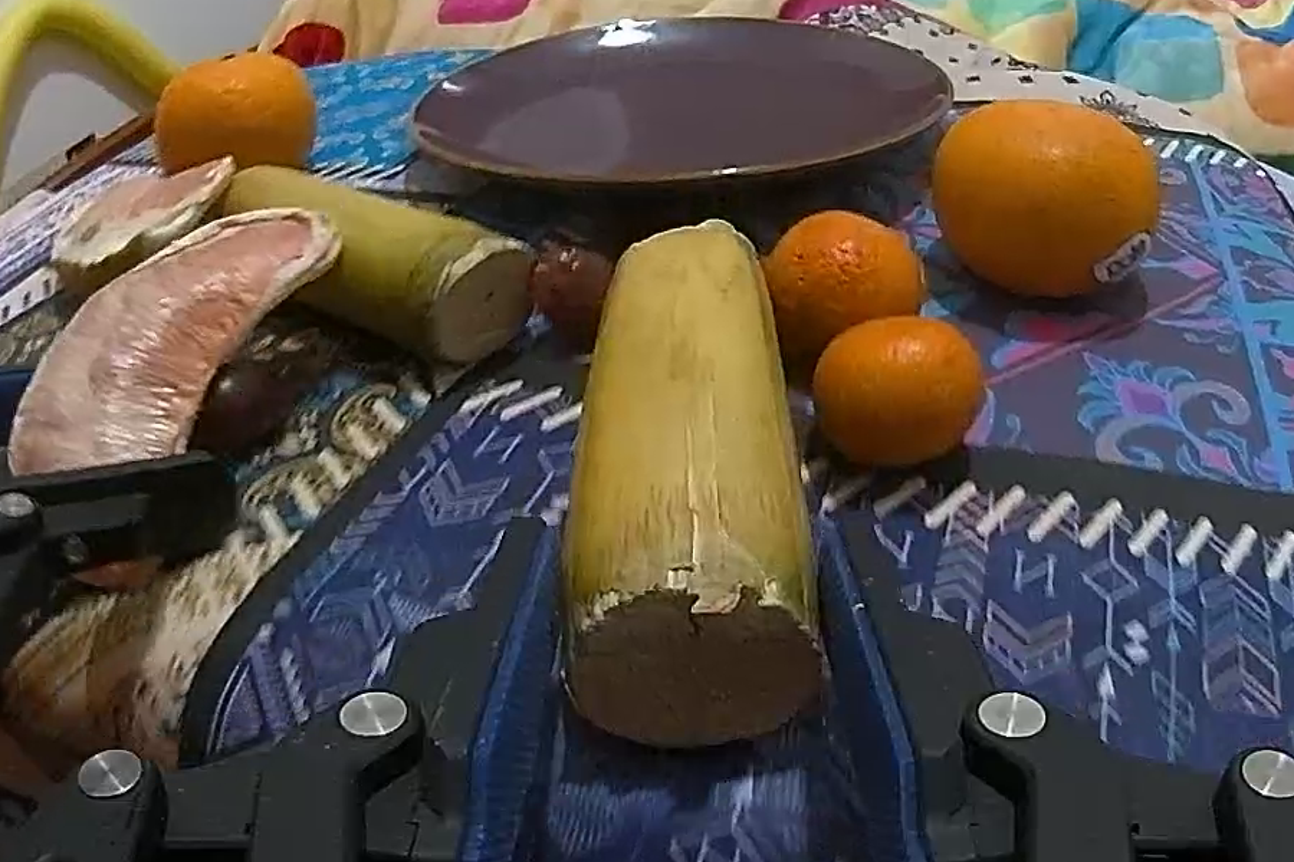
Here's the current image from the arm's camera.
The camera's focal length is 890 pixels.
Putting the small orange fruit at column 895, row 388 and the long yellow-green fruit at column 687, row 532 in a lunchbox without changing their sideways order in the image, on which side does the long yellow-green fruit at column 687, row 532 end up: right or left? left
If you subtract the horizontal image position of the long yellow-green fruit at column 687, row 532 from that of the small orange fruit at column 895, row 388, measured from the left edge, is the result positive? yes
